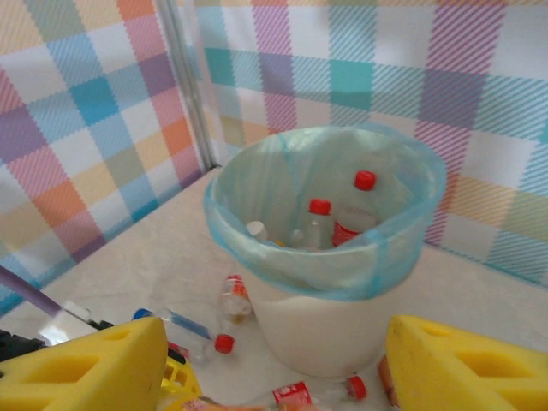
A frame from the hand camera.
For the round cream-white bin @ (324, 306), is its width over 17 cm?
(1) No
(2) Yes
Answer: 2
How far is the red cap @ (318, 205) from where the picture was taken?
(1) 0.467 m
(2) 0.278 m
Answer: 1
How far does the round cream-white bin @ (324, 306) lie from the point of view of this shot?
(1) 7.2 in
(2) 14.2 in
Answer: 2
